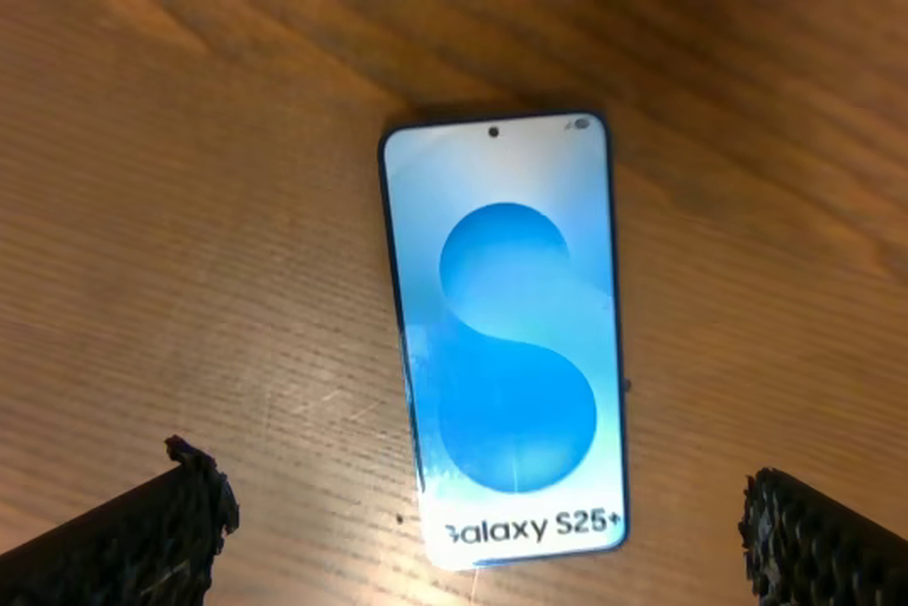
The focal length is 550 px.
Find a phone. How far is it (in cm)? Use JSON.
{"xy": [495, 184], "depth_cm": 17.6}
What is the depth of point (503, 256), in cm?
18.0
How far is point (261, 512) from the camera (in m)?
0.200
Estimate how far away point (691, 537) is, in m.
0.213
